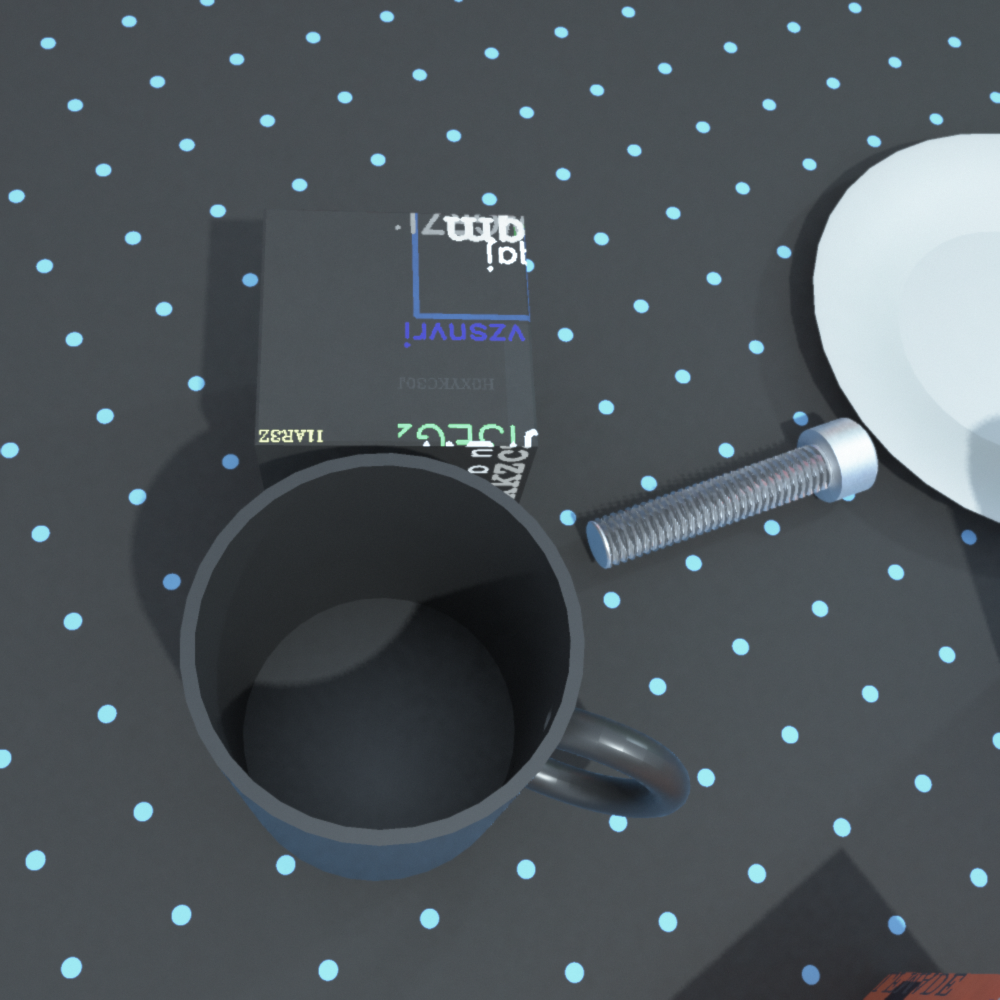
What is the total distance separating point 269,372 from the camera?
0.892 ft

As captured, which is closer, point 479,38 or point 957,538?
point 957,538

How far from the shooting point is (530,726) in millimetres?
296

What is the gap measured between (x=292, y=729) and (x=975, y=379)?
26.0 cm

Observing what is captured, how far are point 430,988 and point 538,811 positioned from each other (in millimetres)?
56

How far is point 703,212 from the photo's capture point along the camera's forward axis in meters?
0.417

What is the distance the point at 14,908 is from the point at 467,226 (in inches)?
8.58

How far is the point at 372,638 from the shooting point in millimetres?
340

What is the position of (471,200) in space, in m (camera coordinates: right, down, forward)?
(-0.010, -0.107, 0.408)

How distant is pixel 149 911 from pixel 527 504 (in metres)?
0.162

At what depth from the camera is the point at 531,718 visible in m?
0.296

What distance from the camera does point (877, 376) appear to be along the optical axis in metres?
0.384

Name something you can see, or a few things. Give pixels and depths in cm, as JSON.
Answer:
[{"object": "box", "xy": [395, 342], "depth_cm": 27.9}]

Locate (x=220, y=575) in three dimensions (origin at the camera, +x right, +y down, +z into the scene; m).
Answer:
(-0.061, 0.016, 0.247)

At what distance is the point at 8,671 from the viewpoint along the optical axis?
0.328 metres

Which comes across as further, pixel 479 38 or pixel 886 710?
pixel 479 38

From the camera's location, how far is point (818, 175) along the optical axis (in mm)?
429

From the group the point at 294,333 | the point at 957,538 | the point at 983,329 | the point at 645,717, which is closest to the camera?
the point at 294,333
